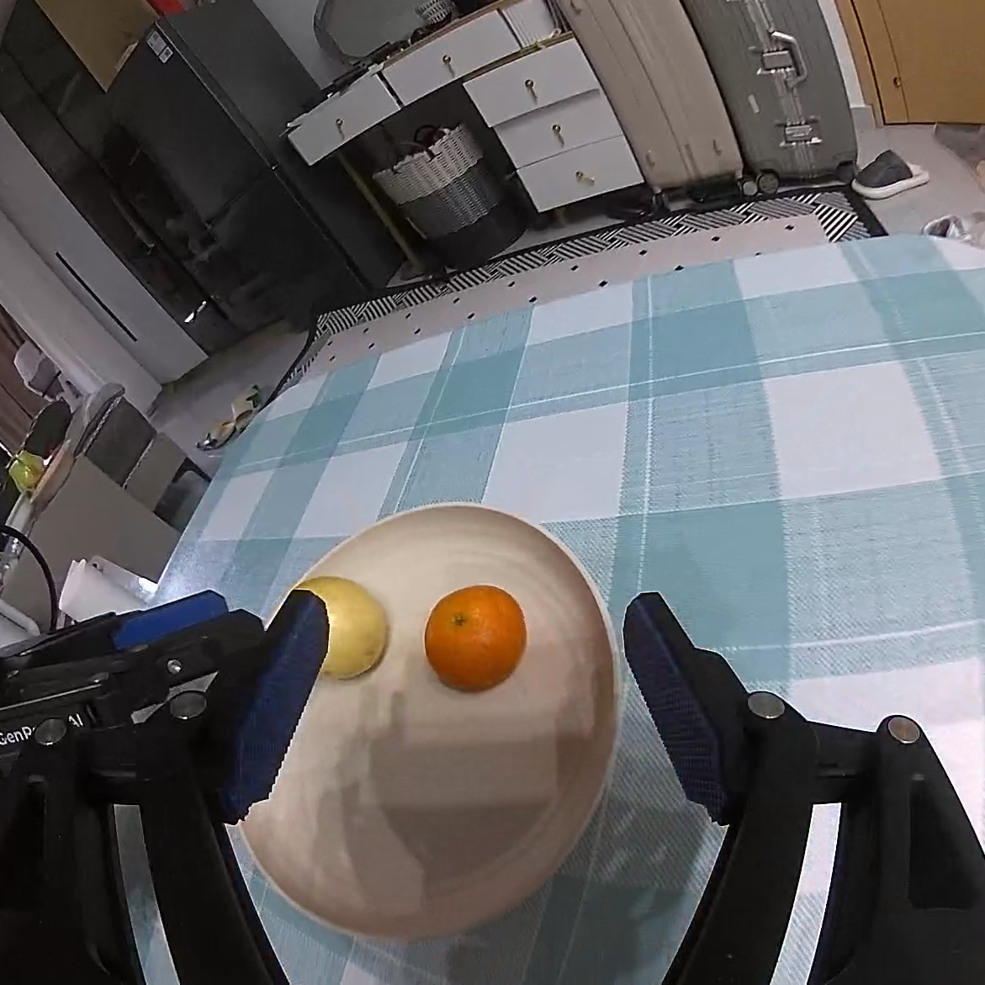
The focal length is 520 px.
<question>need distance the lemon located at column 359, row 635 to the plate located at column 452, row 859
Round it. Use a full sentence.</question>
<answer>Going straight from the lemon to the plate covers 4 in.</answer>
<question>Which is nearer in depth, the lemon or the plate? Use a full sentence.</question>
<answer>Looking at the lemon and the plate, the camera sits closer to the plate.</answer>
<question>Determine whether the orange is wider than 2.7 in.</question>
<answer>No.</answer>
